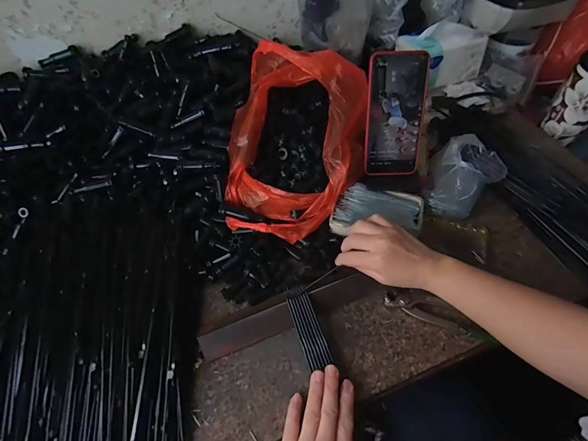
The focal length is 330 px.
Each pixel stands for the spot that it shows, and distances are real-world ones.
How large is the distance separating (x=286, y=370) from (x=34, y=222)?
0.41m

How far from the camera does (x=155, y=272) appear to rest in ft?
1.45

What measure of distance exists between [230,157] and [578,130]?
63.1cm

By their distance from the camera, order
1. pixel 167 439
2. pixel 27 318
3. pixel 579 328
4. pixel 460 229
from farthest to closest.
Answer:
pixel 460 229 → pixel 27 318 → pixel 167 439 → pixel 579 328

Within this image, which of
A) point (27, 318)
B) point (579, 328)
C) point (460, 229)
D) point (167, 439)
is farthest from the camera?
point (460, 229)

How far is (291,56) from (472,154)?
1.041 ft

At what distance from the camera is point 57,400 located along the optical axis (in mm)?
357

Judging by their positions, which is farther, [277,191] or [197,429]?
[277,191]

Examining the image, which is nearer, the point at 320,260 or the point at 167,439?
the point at 167,439

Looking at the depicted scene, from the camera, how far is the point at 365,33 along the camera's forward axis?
628 millimetres

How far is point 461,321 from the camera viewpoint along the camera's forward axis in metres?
0.41

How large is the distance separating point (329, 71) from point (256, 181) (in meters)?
0.19

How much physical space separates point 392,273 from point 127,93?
0.53 m

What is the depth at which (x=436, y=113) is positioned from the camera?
639mm

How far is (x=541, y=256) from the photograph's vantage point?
468mm

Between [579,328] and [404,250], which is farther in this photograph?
[404,250]

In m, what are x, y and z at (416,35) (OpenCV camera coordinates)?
(0.223, -0.337, 0.607)

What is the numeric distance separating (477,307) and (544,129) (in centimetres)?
48.8

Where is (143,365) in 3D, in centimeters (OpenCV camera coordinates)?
(-17.5, 16.9, 38.6)

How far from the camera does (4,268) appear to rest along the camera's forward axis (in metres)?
0.43

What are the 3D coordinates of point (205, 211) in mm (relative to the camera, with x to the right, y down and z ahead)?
(-130, -14, 487)

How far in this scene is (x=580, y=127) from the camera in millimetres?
605

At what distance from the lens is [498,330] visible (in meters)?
0.36
